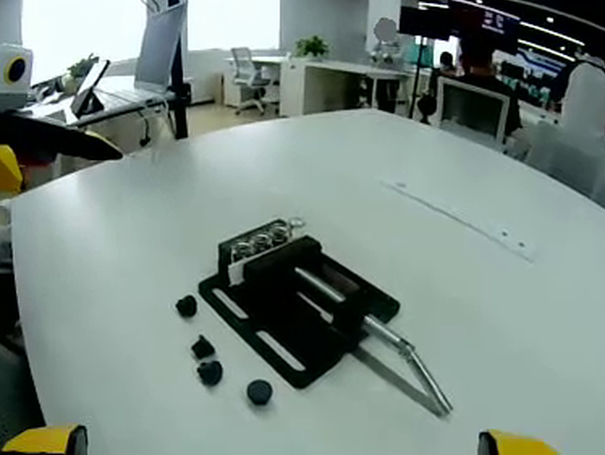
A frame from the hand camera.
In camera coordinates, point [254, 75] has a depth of 454 centimetres.
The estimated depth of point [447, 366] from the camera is 26 centimetres.
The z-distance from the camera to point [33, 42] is 265 centimetres.
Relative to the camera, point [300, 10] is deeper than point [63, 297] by 463 centimetres.
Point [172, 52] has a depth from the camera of 74 centimetres.
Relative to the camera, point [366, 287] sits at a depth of 34 centimetres.
